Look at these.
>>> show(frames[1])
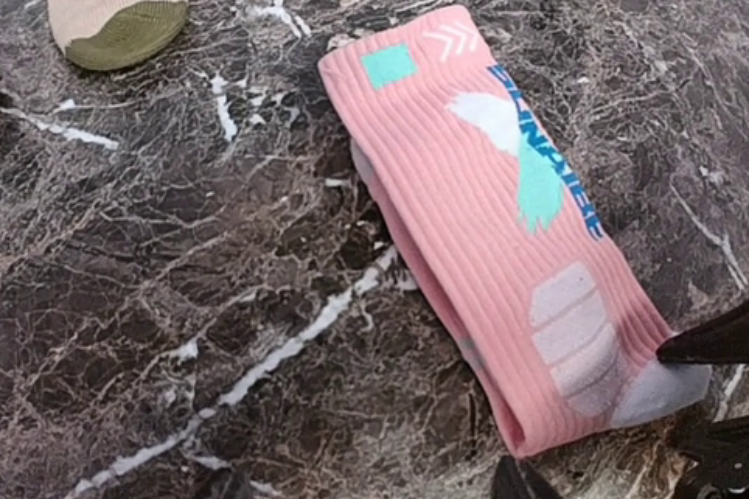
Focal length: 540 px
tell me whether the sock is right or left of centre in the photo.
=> left
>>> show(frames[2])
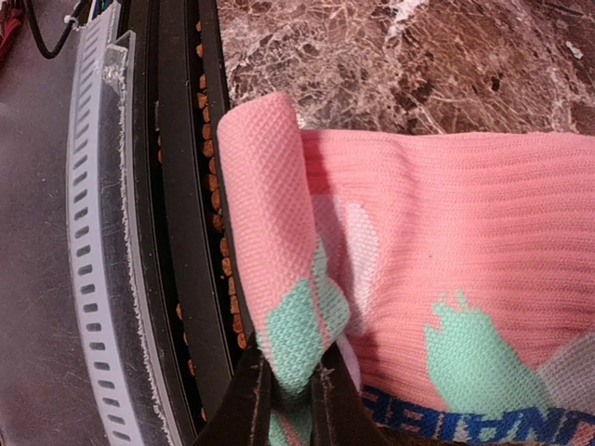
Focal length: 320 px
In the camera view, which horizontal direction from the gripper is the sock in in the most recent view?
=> right
